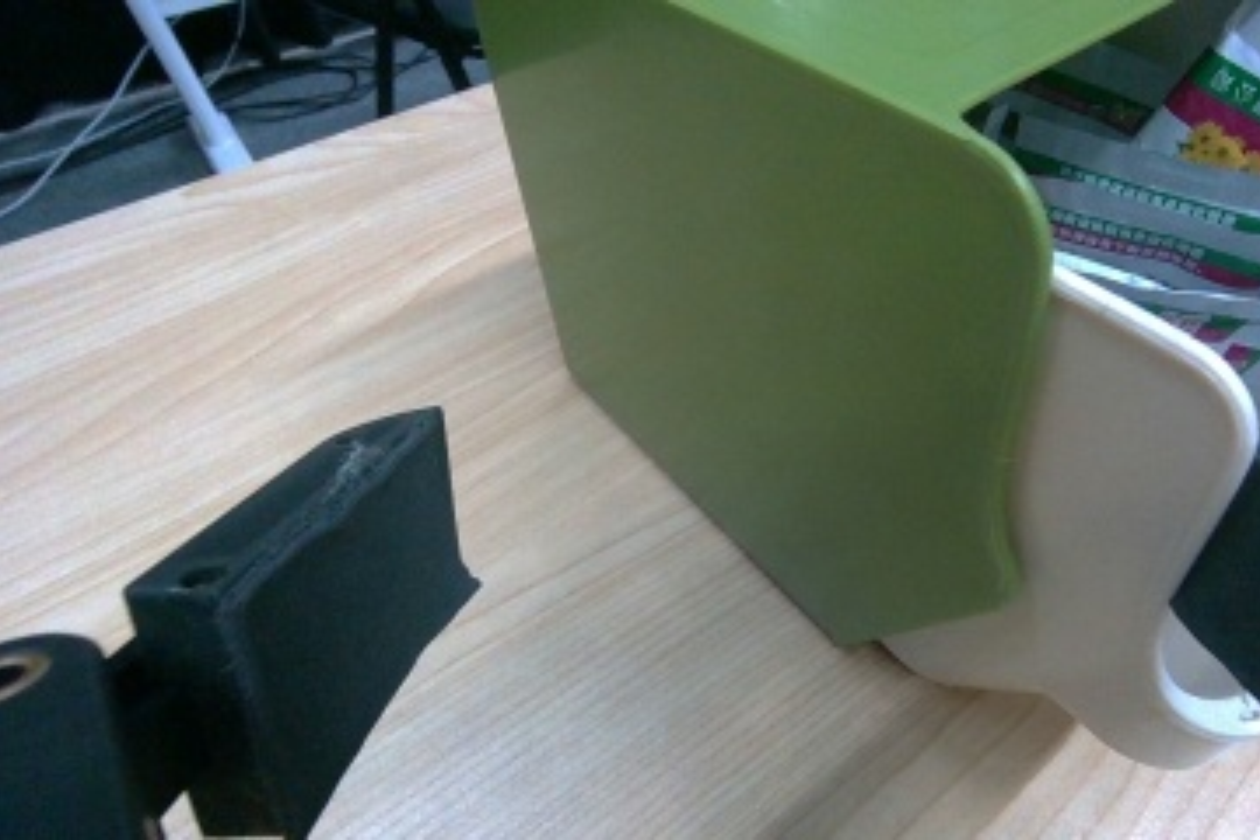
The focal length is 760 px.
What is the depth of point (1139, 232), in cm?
15.3
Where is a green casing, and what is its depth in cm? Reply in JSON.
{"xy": [792, 239], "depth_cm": 11.0}
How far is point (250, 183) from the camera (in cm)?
31.1
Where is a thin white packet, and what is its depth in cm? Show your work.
Location: (1184, 253)
Edges: (1175, 284), (1194, 217)
Size in pixels = √((1194 - 1175)² + (284 - 217)²) = 70 px
Actual size ≈ 1.3 cm
Distance from the camera = focal length · actual size / size in pixels = 760 · 1.3 / 70 = 14.1 cm
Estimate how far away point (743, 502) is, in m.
0.176
